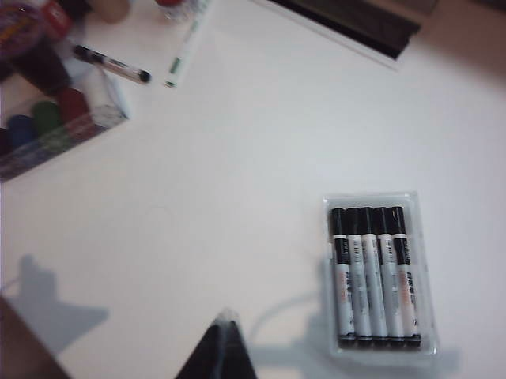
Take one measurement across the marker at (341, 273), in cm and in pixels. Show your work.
Physical size ≈ 14.4 cm
Endpoints: (337, 208), (346, 344)
Apparent size = √((346 − 337)² + (344 − 208)²) = 136 px
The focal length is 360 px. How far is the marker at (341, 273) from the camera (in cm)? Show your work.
Depth = focal length × physical size ÷ apparent size = 360 × 14.4 ÷ 136 = 38.1 cm
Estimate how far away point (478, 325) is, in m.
0.364
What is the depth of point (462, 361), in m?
0.355
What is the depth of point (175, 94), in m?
0.525
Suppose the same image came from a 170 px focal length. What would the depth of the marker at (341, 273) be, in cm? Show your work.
Depth = focal length × physical size ÷ apparent size = 170 × 14.4 ÷ 136 = 18.0 cm
